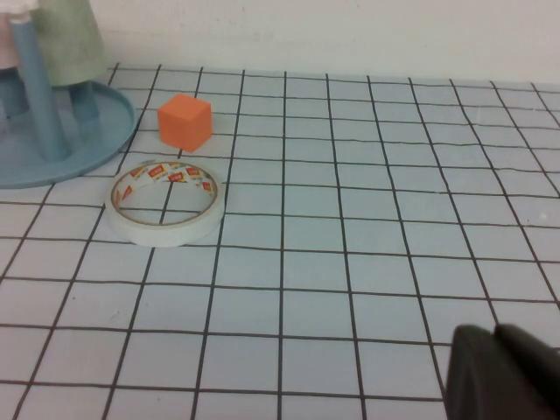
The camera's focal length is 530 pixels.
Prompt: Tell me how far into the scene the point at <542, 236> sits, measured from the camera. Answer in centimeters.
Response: 37.9 centimeters

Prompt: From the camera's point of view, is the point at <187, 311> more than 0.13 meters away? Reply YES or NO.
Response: YES

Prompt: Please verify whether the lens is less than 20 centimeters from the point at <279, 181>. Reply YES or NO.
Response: NO

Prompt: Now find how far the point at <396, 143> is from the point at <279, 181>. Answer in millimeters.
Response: 118 millimeters

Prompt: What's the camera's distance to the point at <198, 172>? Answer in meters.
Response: 0.397 meters

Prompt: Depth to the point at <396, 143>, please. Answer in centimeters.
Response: 45.7 centimeters

